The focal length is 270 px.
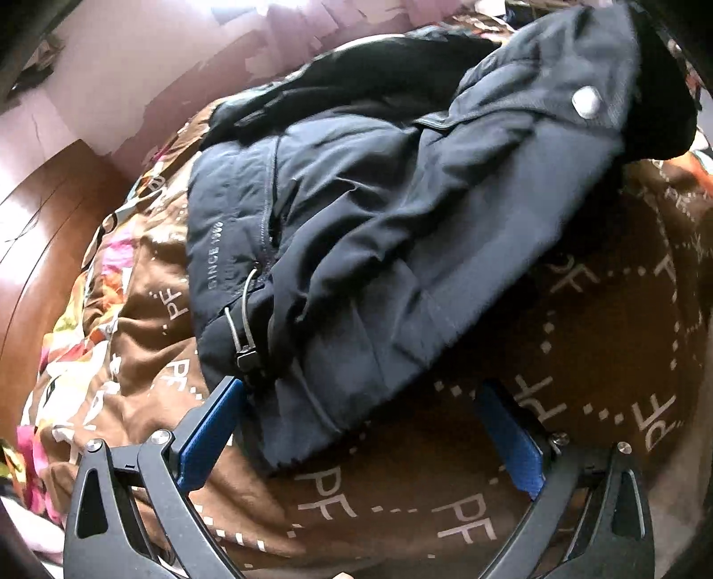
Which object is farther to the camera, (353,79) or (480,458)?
(353,79)

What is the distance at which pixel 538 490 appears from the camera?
0.169 ft

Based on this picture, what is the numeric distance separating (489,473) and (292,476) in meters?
0.088

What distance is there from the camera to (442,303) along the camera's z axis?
0.289 feet

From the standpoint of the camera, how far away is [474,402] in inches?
3.88

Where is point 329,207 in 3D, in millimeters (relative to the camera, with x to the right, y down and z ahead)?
(-14, -46, 129)

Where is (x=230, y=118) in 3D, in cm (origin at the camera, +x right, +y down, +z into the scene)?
(-15.6, -22.4, 25.4)

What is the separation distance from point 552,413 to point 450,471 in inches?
1.95

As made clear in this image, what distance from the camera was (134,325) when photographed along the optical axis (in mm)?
204

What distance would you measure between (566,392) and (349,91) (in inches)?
12.76

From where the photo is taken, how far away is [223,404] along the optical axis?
8.9 centimetres

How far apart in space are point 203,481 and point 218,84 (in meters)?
1.438

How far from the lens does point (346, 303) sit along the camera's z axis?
0.346ft

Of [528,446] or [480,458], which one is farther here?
[480,458]

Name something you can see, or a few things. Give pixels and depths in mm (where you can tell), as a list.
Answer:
- dark navy jacket (379, 214)
- brown patterned bedspread (579, 356): 84 mm

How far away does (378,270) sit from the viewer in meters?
0.103

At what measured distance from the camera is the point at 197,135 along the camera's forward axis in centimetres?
66.3

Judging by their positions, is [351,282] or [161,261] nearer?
[351,282]
